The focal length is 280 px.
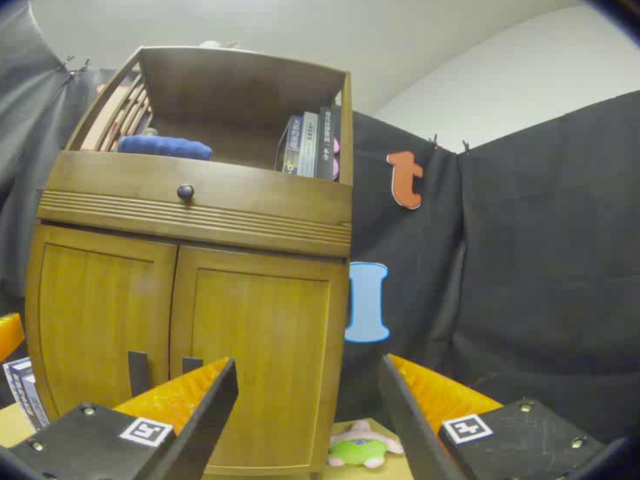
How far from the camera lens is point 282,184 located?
457 mm

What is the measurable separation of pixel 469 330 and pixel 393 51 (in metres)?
2.287

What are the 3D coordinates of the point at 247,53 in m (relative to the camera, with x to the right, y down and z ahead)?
(-0.182, -0.562, 0.561)

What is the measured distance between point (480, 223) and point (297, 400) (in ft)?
3.553

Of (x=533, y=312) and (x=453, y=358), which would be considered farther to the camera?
(x=453, y=358)

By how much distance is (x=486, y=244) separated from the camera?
3.347 feet

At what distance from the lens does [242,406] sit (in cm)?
35.8

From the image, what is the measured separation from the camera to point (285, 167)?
2.035 feet

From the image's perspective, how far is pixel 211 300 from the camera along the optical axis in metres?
0.379

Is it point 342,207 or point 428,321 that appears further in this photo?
point 428,321

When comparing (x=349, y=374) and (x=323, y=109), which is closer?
(x=323, y=109)

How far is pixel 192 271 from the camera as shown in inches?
14.86

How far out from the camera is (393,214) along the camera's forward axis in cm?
102.6

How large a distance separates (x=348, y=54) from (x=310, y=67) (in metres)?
1.703

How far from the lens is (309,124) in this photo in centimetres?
65.4

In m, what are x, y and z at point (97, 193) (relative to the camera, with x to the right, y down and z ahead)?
(-0.352, -0.088, 0.333)

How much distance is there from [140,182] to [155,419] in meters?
0.412
